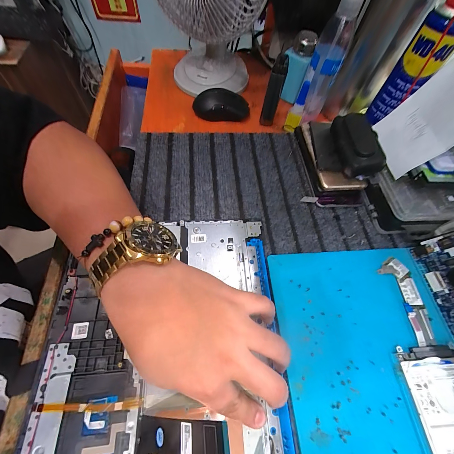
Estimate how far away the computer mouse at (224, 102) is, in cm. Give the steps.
Edges: (192, 105), (248, 106)
Physical size ≈ 10.4 cm
Size in the image = sqrt((248 - 192)^2 + (106 - 105)^2) = 56 px
Focal length ≈ 230 px
Depth = focal length * physical size / size in the image = 230 * 10.4 / 56 = 42.7 cm
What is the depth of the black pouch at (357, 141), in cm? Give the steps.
Edges: (346, 114), (369, 176)
Physical size ≈ 9.7 cm
Size in the image = sqrt((369 - 346)^2 + (176 - 114)^2) = 66 px
Depth = focal length * physical size / size in the image = 230 * 9.7 / 66 = 33.8 cm
